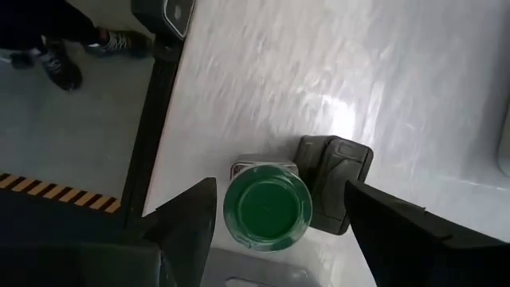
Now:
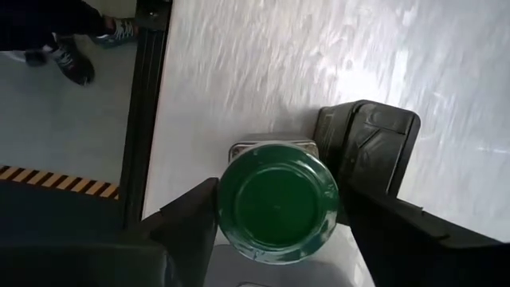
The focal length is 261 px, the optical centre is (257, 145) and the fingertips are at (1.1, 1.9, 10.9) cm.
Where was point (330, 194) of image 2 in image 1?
[305, 203]
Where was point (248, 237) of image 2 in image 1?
[246, 231]
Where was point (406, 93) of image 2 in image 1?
[370, 129]
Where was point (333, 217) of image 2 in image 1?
[306, 221]
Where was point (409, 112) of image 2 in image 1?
[365, 147]
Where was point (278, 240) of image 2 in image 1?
[267, 234]
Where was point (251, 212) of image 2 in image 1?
[249, 213]
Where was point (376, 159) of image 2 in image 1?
[341, 179]
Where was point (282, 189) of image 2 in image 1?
[273, 198]
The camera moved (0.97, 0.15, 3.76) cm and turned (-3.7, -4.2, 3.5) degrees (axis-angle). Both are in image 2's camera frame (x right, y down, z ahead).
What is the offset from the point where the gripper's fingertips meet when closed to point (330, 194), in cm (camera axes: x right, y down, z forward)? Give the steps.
In image 1: (305, 203)
Lens distortion: small
Corrected for the turn = (305, 203) rotated by (3.7, 4.2, -3.5) degrees = (327, 183)
Disparity in y = 183 - 194 = -11 px
Pixels from centre = 183 - 145 = 38 px
Depth = (focal length × move down - pixels from centre × move ahead) / disparity = (261 × 0.15 - 38 × 3.76) / (-11) = (39.15 - 142.88) / (-11) = -103.73 / (-11) = 9.4 cm
Right of the camera = (x - centre x) × depth / focal length = (330 - 257) × 9.4 / 261 = 2.6 cm
Down from the camera = (y - centre y) × depth / focal length = (194 - 145) × 9.4 / 261 = 1.8 cm
Offset = (right, down, depth) - fingertips = (2.6, 1.8, 9.4) - (1.1, 1.9, 10.9) = (1.5, -0.1, -1.5) cm
Between the fingers? yes
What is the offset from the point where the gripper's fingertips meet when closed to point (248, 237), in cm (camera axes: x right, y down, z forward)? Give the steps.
In image 1: (246, 231)
Lens distortion: small
Corrected for the turn = (246, 231) rotated by (3.7, 4.2, -3.5) degrees = (270, 213)
Disparity in y = 213 - 237 = -24 px
Pixels from centre = 213 - 145 = 68 px
Depth = (focal length × move down - pixels from centre × move ahead) / disparity = (261 × 0.15 - 68 × 3.76) / (-24) = (39.15 - 255.68) / (-24) = -216.53 / (-24) = 9.0 cm
Right of the camera = (x - centre x) × depth / focal length = (248 - 257) × 9.0 / 261 = -0.3 cm
Down from the camera = (y - centre y) × depth / focal length = (237 - 145) × 9.0 / 261 = 3.2 cm
Offset = (right, down, depth) - fingertips = (-0.3, 3.2, 9.0) - (1.1, 1.9, 10.9) = (-1.4, 1.3, -1.9) cm
Between the fingers? yes
